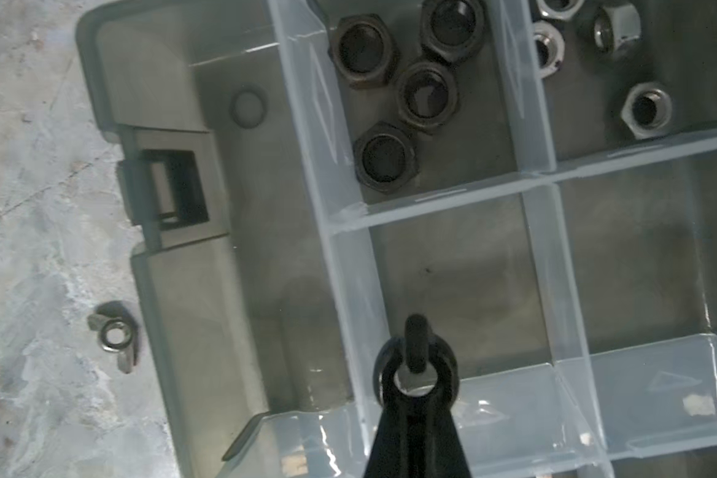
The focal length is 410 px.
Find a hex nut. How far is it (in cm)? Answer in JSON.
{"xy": [383, 150], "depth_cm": 15.8}
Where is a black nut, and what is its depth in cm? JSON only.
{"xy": [453, 21], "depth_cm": 15.4}
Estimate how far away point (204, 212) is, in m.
0.156
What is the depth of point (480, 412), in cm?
14.9
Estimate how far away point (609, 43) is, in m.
0.151
